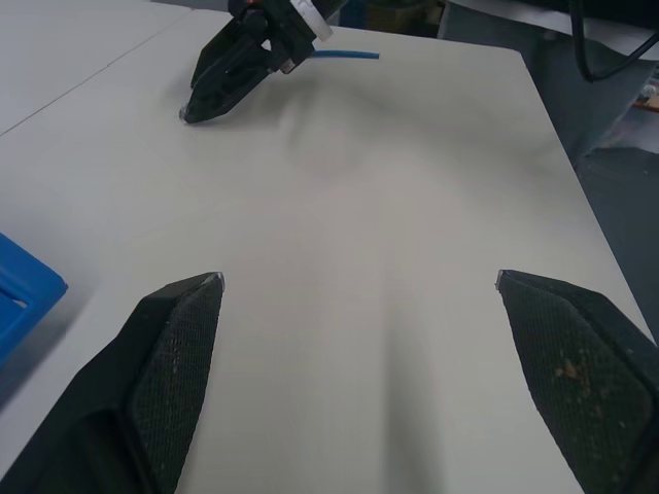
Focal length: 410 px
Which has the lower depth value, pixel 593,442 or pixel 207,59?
pixel 593,442
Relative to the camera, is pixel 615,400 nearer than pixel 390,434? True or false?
true
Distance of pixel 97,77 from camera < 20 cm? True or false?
false
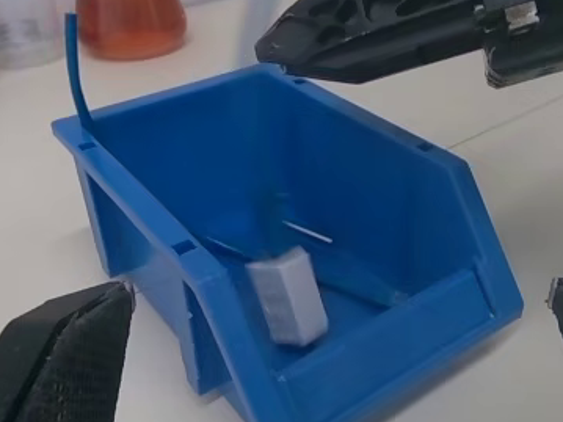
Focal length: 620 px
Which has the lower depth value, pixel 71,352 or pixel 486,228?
pixel 71,352
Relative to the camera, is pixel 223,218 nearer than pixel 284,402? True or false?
false
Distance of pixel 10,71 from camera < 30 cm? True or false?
false
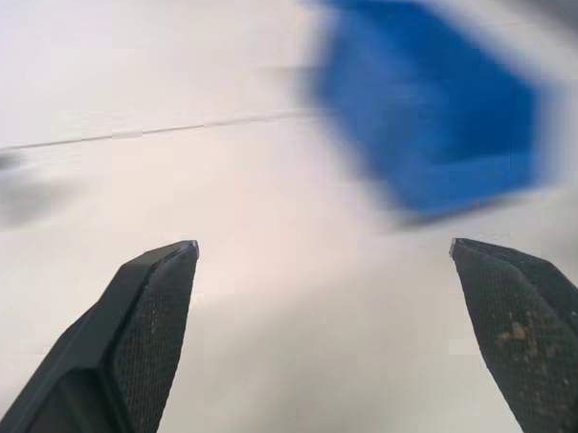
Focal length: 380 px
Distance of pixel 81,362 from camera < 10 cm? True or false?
true
